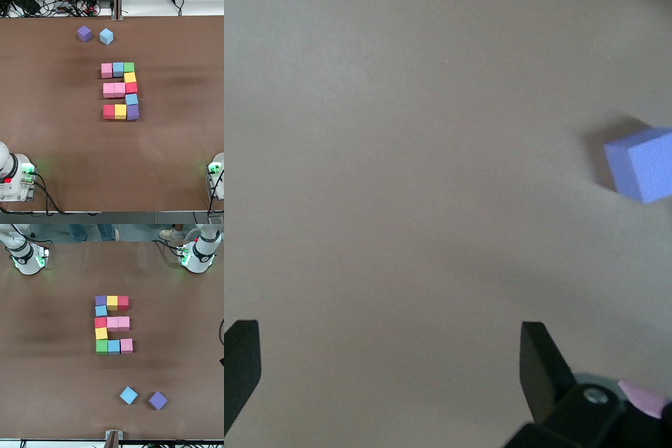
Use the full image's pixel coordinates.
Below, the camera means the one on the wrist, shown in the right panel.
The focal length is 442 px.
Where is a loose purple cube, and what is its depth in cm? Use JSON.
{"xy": [651, 163], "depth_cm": 44.0}
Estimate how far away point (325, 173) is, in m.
0.504
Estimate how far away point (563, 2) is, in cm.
47.8
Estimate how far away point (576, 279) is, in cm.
51.9
